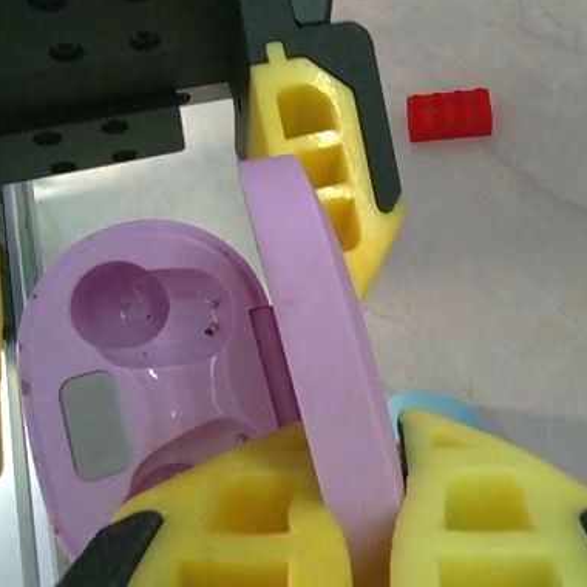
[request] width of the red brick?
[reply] 36 mm
